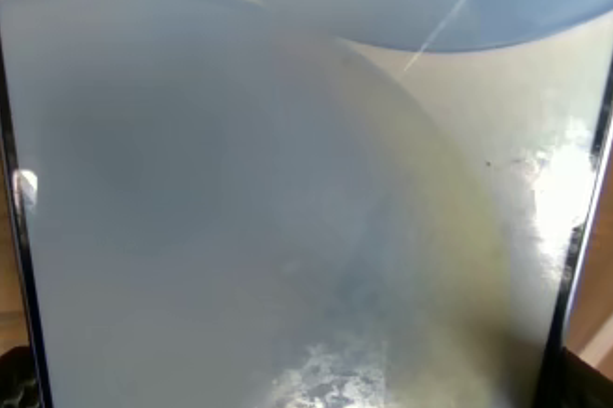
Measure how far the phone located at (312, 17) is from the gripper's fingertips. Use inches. About 2.2 in
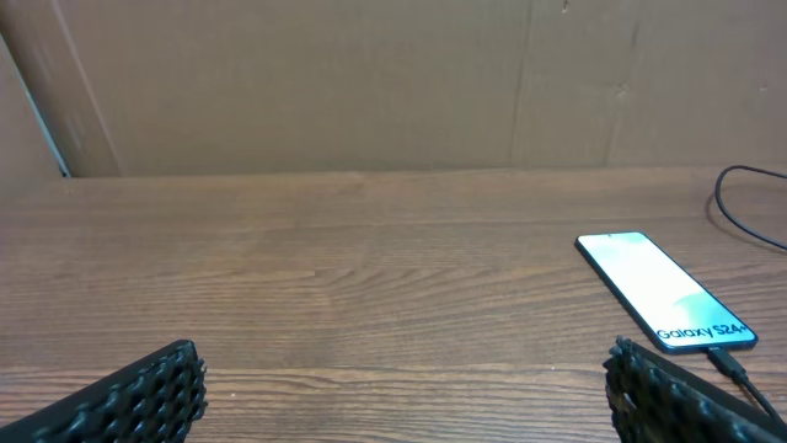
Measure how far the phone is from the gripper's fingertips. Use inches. About 12.9 in
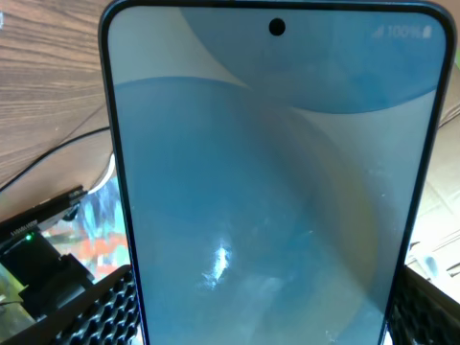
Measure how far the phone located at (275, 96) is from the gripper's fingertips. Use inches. About 2.2 in
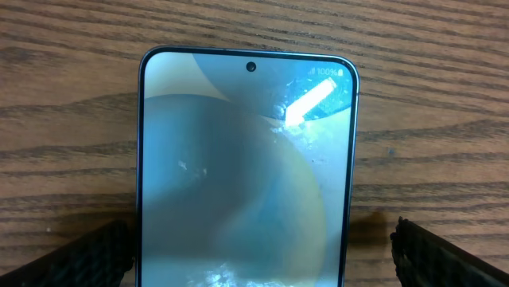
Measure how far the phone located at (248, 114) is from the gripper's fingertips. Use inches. About 1.7 in
